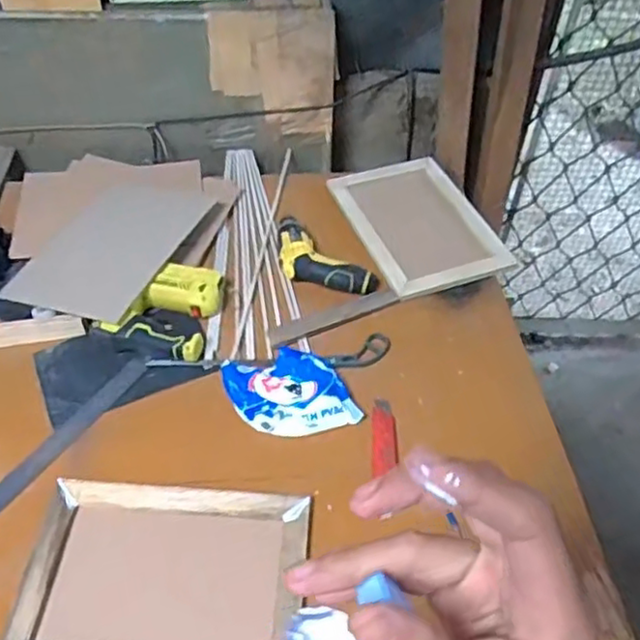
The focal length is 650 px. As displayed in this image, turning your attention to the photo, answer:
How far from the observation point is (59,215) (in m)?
1.036

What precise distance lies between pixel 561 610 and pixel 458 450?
0.574 metres

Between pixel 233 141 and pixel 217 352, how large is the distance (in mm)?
459

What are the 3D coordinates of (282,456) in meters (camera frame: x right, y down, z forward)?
(-0.047, 0.173, 0.826)

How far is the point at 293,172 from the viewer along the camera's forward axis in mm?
1223

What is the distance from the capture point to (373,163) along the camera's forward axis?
132.2cm

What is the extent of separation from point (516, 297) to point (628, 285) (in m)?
0.309

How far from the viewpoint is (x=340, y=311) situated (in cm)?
96.1

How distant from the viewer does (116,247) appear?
1004mm

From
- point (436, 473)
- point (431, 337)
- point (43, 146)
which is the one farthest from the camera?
point (43, 146)

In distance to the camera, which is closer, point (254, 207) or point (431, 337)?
point (431, 337)

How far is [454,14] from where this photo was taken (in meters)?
1.040

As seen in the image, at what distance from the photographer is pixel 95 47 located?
1.083 metres

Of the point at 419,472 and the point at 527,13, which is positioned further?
the point at 527,13

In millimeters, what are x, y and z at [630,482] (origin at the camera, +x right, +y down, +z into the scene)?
(812, 426, 1706)

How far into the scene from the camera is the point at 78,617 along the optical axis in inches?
26.53

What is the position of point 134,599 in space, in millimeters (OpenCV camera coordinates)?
(-196, 296, 690)

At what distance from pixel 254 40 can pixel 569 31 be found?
62.4 centimetres

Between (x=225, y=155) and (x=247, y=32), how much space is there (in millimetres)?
209

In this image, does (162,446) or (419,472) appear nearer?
(419,472)

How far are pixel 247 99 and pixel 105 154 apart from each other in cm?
27.3

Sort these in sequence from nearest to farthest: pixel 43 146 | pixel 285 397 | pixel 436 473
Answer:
pixel 436 473, pixel 285 397, pixel 43 146

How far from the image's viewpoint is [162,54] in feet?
3.583
